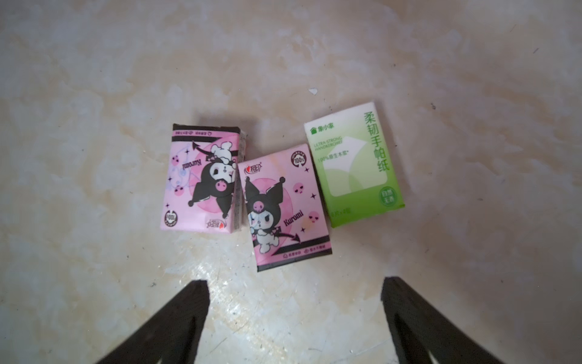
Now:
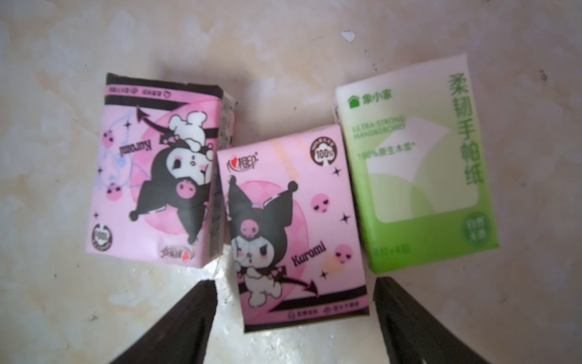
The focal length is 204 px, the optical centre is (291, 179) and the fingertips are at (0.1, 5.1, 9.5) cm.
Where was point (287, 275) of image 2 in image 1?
[281, 232]
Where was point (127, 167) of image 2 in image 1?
[187, 175]
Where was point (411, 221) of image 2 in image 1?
[350, 194]
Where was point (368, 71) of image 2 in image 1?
[326, 111]
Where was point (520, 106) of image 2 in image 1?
[421, 124]
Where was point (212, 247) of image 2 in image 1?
[235, 223]
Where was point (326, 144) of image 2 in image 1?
[299, 154]
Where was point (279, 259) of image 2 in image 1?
[276, 223]
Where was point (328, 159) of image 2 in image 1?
[301, 163]
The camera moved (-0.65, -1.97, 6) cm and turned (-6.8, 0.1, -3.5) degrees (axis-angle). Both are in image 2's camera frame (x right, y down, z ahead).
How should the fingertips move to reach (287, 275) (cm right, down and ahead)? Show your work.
Same point in image 1: (281, 232)
Lens distortion: small
Without the rotation = (281, 232) rotated by (6.8, -0.1, 3.5) degrees = (278, 206)
Shift in y = 206 − 275 = -69 px
Pixels from centre = 206 − 179 = 27 px
Depth = (focal length × move down − pixels from centre × move ahead) / shift = (204 × (-1.97) − 27 × 6) / (-69) = (-401.88 − 162) / (-69) = -563.88 / (-69) = 8.2 cm
Right of the camera ≈ -0.2 cm
Down from the camera ≈ 3.6 cm
From the fingertips = (right, down, depth) − fingertips = (-0.2, 3.6, 8.2) − (0.1, 5.1, 9.5) = (-0.3, -1.5, -1.3) cm
If I closed now, would that point be between the fingertips? no
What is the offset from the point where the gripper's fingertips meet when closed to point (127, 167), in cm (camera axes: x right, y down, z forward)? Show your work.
Same point in image 1: (187, 175)
Lens distortion: small
Without the rotation = (187, 175) rotated by (6.8, -0.1, 3.5) degrees = (187, 144)
Shift in x = 187 − 127 = 60 px
Pixels from centre = 187 − 291 = -104 px
Depth = (focal length × move right − pixels from centre × move ahead) / shift = (204 × (-0.65) − (-104) × 6) / 60 = (-132.6 − (-624)) / 60 = 491.4 / 60 = 8.2 cm
Right of the camera = (x − centre x) × depth / focal length = (127 − 291) × 8.2 / 204 = -6.6 cm
Down from the camera = (y − centre y) × depth / focal length = (167 − 179) × 8.2 / 204 = -0.5 cm
From the fingertips = (right, down, depth) − fingertips = (-6.6, -0.5, 8.2) − (0.1, 5.1, 9.5) = (-6.7, -5.6, -1.3) cm
If I closed now, would that point be between the fingertips? no
